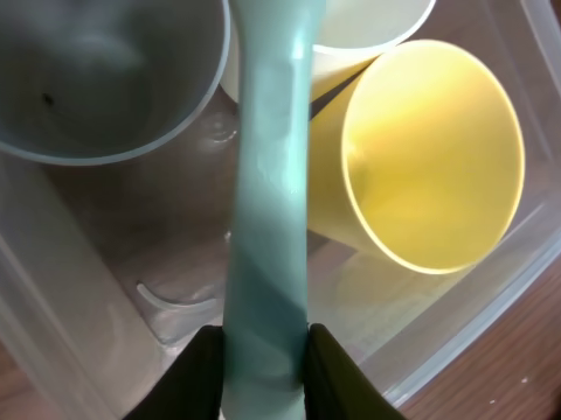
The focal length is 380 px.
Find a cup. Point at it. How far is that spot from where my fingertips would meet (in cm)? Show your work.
Where the fingertips would meet: at (250, 345), depth ~ 9.5 cm
Cup: at (416, 147), depth ~ 16.5 cm
Ahead = object depth - fingertip depth = 16.5 - 9.5 = 7.0 cm
Right of the fingertips ~ 7.2 cm
Down from the fingertips ~ -6.1 cm
Total distance = sqrt(ahead**2 + right**2 + down**2) = sqrt(7.0**2 + 7.2**2 + (-6.1)**2) = 11.7 cm
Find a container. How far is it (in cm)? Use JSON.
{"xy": [68, 244], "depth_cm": 16.9}
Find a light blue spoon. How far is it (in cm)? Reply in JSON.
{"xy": [265, 324], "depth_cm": 8.4}
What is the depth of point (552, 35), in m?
0.269
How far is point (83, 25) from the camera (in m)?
0.164
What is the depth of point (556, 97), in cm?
26.9
